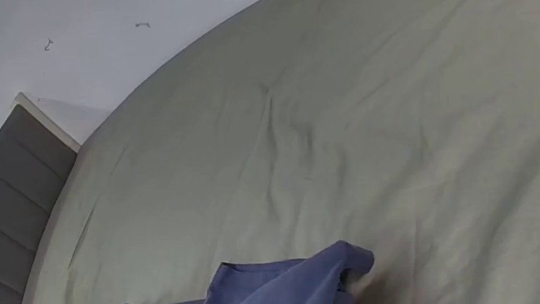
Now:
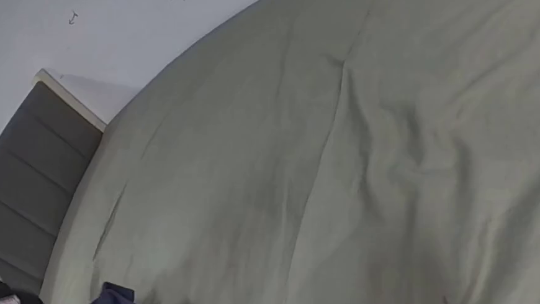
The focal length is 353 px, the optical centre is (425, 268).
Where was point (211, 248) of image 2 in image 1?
[160, 253]
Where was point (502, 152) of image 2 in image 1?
[373, 158]
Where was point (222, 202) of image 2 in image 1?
[170, 214]
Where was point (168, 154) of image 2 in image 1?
[132, 174]
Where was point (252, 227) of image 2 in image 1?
[190, 233]
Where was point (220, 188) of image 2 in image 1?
[169, 202]
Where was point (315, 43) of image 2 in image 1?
[252, 71]
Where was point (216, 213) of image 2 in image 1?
[165, 223]
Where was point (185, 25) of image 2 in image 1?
[151, 50]
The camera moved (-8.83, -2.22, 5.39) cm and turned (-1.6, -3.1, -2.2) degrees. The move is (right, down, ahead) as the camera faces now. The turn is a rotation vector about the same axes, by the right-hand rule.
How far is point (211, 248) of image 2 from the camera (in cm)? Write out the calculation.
In image 1: (160, 253)
Lens distortion: too large to triangulate
Depth by eye: about 32.7 cm
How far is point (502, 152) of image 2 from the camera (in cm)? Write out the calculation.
In image 1: (373, 158)
Lens distortion: too large to triangulate
Depth by eye: about 26.4 cm
